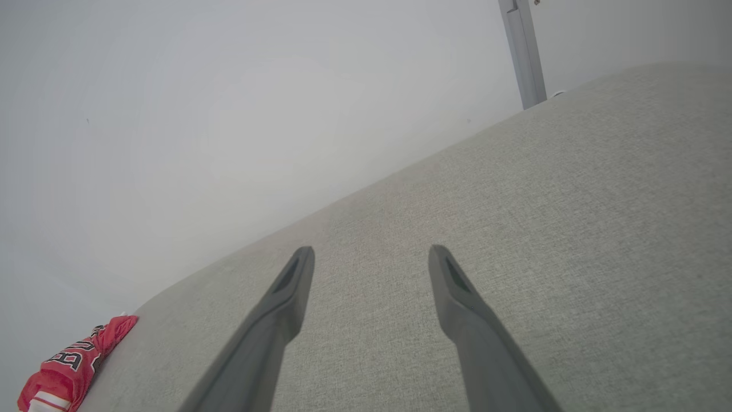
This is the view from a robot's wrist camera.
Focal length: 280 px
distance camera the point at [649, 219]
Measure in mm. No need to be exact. 186
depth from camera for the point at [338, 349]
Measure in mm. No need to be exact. 233
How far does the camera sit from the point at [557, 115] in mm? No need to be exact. 338
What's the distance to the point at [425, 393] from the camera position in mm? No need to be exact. 181
